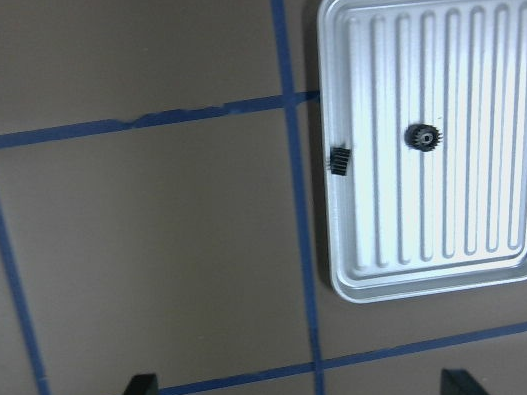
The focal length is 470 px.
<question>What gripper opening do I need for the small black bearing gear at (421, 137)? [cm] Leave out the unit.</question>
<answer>2.7</answer>
